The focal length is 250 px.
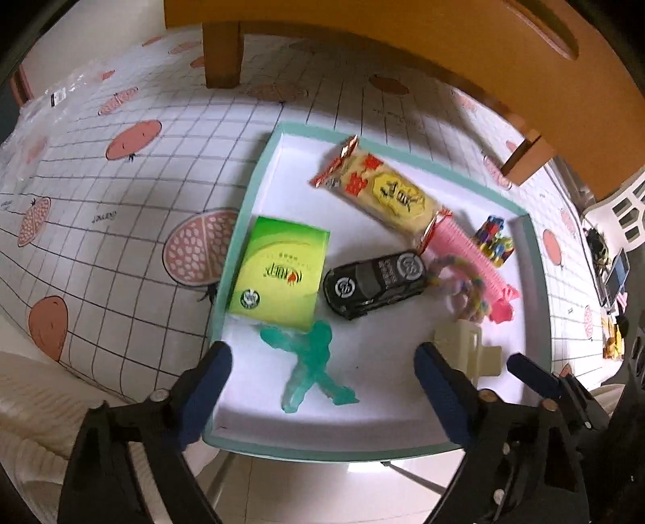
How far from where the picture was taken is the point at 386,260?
0.15m

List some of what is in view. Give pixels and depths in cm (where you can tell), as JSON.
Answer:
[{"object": "white tray", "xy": [536, 258]}, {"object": "table", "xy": [121, 194], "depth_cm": 16.0}, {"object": "pink hair clip", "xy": [472, 258], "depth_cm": 17.4}, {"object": "green box", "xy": [278, 270], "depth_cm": 13.9}, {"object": "pastel hair tie", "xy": [468, 290]}, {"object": "yellow snack packet", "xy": [383, 194], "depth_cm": 17.0}]

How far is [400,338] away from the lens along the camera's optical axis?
0.542ft

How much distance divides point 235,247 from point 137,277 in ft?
0.28

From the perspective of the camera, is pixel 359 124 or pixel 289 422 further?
pixel 359 124

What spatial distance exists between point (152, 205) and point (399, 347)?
0.22 meters

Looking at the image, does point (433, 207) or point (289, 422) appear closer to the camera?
point (289, 422)

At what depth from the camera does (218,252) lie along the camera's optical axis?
162mm

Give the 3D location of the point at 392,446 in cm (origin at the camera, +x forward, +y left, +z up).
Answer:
(14.0, -5.0, -11.9)

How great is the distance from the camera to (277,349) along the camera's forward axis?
14.8 cm

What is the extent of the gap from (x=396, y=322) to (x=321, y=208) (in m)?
0.10

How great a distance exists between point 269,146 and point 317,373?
164 millimetres

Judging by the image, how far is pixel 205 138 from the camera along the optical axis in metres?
0.19

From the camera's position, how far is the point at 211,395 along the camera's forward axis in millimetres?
79

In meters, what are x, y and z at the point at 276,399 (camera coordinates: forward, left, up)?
(0.138, 0.028, -0.075)

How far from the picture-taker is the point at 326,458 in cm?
11.1

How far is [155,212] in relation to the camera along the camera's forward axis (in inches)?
6.37

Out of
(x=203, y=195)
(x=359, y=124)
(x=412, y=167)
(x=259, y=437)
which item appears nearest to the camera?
(x=259, y=437)
